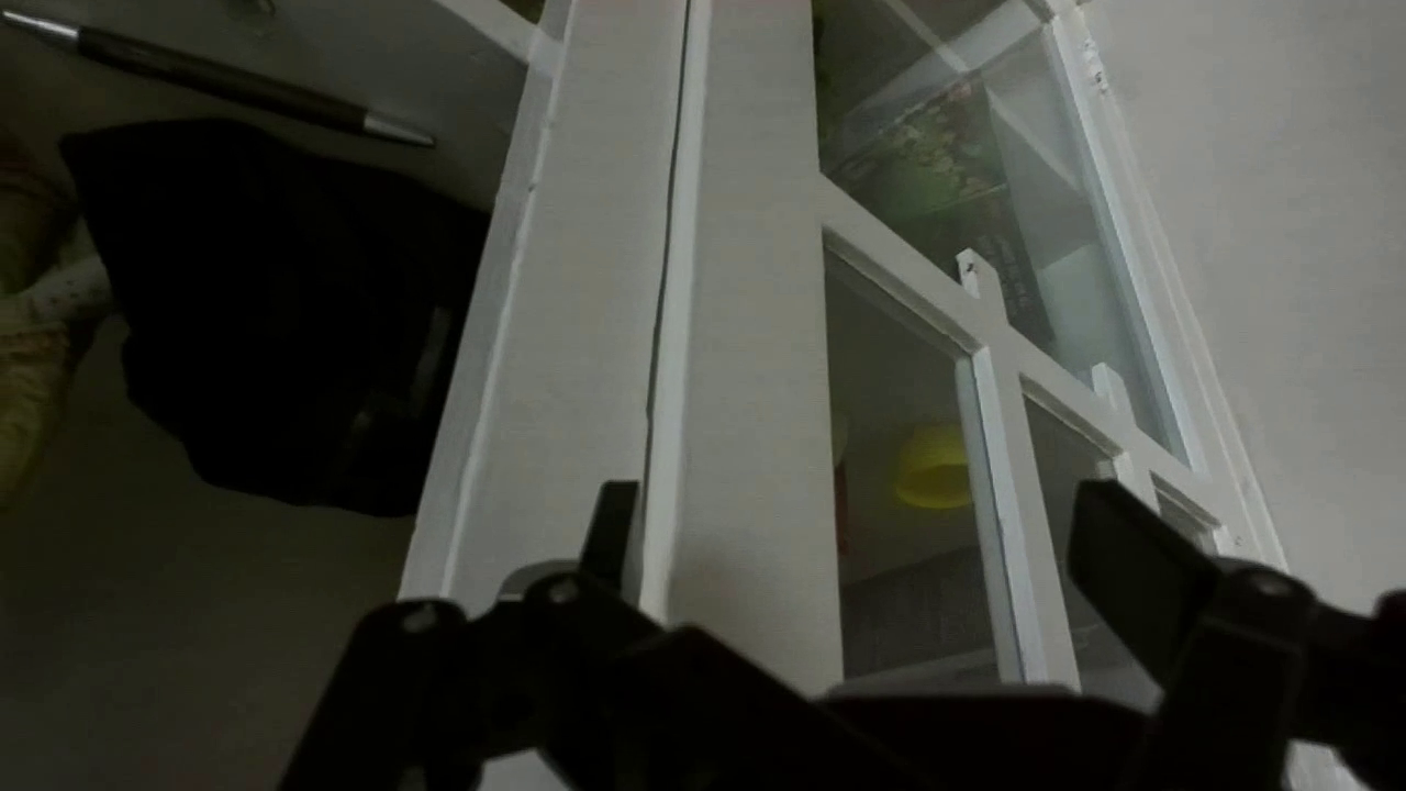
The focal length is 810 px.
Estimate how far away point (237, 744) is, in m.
0.48
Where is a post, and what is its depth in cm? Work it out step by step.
Position in the image: (582, 276)
Endpoints: (477, 282), (654, 326)
Apparent span = √((654 - 477)² + (326 - 282)²) = 182 px
True span ≈ 4.8 cm
Depth = focal length × true span / apparent span = 810 × 4.8 / 182 = 21.4 cm
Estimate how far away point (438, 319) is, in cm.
31.0
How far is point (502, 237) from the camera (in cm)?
21.5
